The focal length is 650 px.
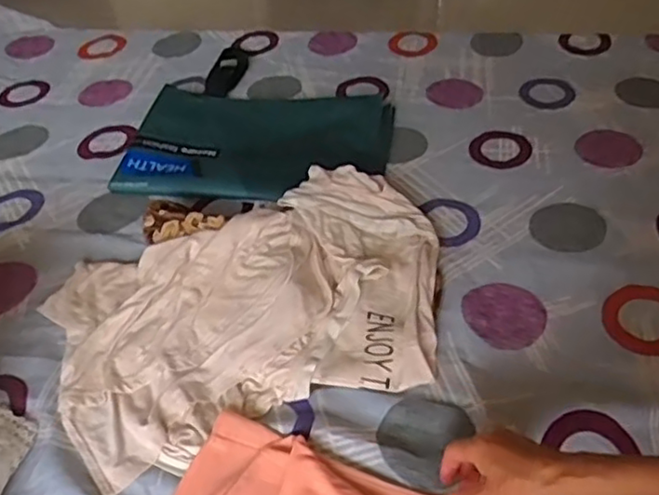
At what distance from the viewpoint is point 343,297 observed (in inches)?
28.21

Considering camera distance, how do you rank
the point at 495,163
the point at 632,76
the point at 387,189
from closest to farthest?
1. the point at 387,189
2. the point at 495,163
3. the point at 632,76

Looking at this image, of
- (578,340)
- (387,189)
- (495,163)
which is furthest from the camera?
(495,163)

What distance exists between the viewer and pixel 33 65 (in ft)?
3.815

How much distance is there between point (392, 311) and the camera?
27.77 inches

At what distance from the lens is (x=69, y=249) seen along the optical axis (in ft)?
2.660

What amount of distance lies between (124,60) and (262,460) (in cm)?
85.3

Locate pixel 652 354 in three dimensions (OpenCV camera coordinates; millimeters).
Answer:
(328, 109, 661)

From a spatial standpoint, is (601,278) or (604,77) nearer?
(601,278)

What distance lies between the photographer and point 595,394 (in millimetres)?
625

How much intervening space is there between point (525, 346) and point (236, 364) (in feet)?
0.986

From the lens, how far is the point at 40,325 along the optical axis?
72.8 cm

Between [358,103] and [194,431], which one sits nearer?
[194,431]

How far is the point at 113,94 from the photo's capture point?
3.505 feet

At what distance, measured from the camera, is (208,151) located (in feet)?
3.061

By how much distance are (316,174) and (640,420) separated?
46.9 centimetres

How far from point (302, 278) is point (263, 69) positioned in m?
0.558

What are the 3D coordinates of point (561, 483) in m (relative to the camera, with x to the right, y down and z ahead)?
(0.164, 0.166, 0.456)

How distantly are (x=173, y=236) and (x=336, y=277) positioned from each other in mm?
209

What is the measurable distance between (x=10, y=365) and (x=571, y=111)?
83.7 cm

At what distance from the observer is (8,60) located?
3.884 ft

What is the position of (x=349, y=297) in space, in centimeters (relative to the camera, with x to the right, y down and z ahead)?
(2.2, 5.4, 70.8)

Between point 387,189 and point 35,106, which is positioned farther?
point 35,106
